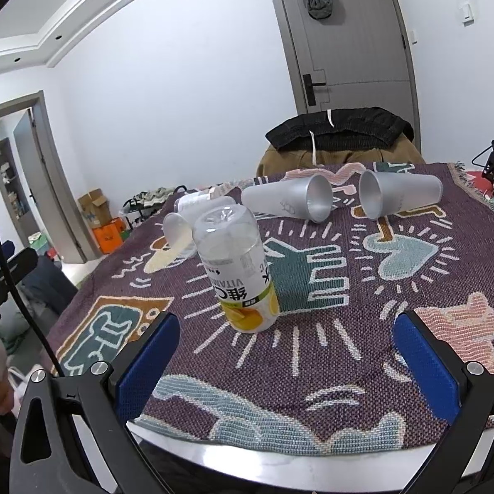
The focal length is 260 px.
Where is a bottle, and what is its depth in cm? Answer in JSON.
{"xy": [225, 234], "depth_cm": 21.5}
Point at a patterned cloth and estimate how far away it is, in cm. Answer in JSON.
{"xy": [324, 382], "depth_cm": 20.3}
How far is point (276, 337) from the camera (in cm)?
25.8
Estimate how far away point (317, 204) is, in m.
0.453
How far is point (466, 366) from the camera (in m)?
0.060
